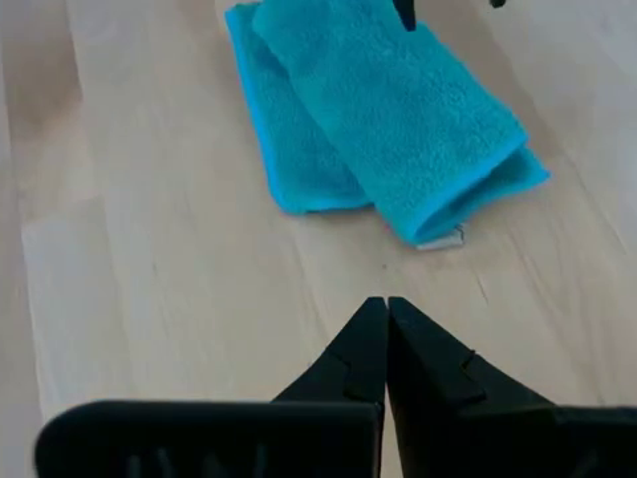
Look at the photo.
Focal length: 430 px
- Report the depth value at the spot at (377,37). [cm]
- Around 21.8 centimetres.
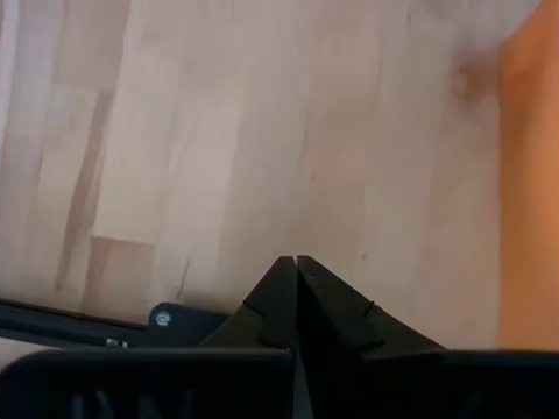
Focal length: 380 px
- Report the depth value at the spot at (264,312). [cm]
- Around 7.1 centimetres.
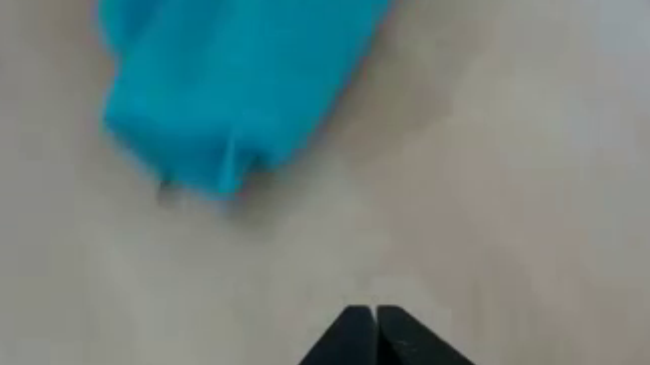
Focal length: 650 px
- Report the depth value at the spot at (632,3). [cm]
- Around 25.8 centimetres.
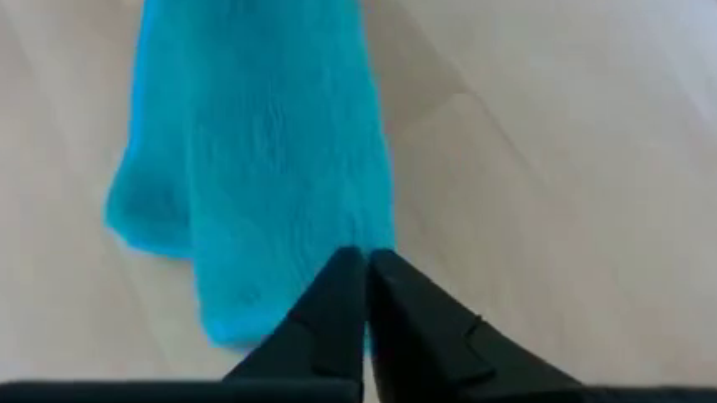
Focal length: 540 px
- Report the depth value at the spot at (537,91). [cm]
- Around 19.4 centimetres.
